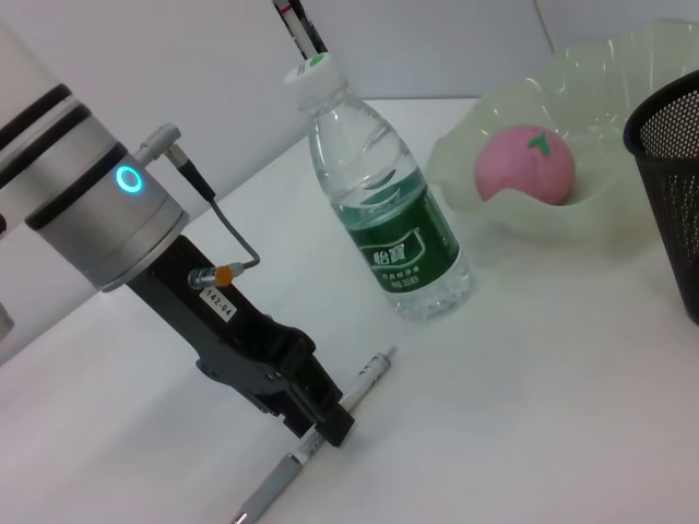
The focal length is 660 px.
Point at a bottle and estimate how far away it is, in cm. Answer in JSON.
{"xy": [388, 224], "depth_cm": 40.4}
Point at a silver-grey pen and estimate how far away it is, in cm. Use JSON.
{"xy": [366, 377], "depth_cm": 42.0}
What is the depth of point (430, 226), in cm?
41.4
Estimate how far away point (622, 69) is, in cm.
49.9
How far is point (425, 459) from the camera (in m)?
0.352
